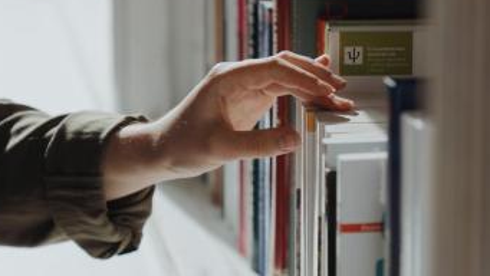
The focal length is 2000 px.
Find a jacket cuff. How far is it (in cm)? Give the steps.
Position in the image: (88, 187)
Edge pixels: (71, 115), (111, 255)
Apparent size = √((111 - 71)² + (255 - 115)²) = 146 px
True size ≈ 12.0 cm
Depth = focal length × true size / apparent size = 2000 × 12.0 / 146 = 164.4 cm
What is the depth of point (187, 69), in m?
2.23
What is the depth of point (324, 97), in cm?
152.2
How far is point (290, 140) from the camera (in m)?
1.55
